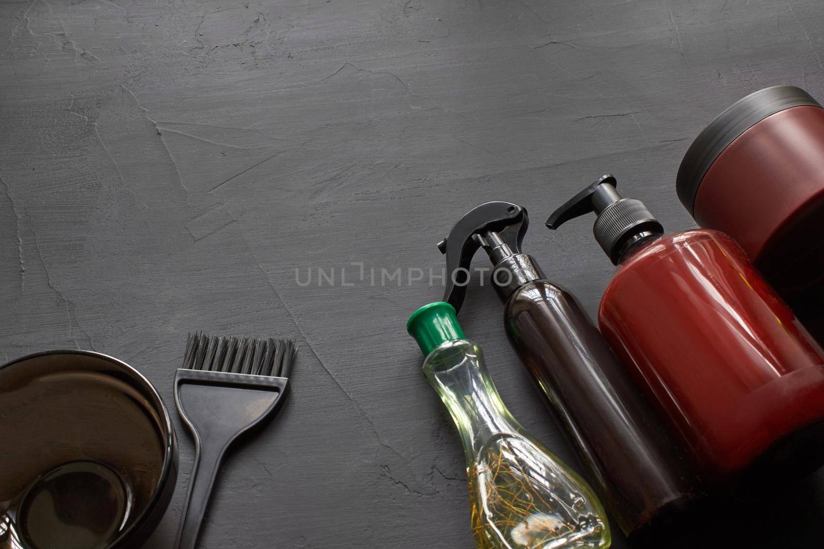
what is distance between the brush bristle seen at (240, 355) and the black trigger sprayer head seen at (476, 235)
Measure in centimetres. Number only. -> 13.5
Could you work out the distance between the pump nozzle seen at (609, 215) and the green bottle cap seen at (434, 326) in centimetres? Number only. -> 10.0
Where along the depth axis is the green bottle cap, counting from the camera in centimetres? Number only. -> 40.4
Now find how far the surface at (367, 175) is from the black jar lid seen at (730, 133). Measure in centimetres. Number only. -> 20.2
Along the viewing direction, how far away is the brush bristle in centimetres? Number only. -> 43.3
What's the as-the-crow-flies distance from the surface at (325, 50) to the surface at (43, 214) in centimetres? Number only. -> 20.2
